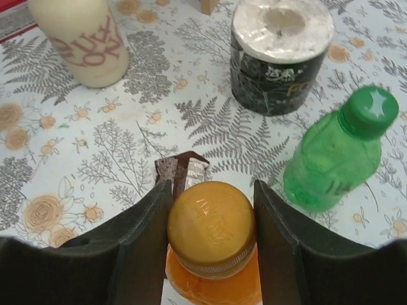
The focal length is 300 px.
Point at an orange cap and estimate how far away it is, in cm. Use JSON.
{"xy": [210, 229], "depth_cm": 12.2}
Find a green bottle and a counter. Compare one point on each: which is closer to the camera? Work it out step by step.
Green bottle: pixel (330, 163), depth ~ 21.5 cm
Counter: pixel (125, 154), depth ~ 34.6 cm
Comparison: 21.5 < 34.6
Closer to the camera: green bottle
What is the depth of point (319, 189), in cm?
24.6
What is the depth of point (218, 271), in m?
0.12
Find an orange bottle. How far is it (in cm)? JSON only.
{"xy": [212, 298], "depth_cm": 15.8}
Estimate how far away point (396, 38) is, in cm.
41.8
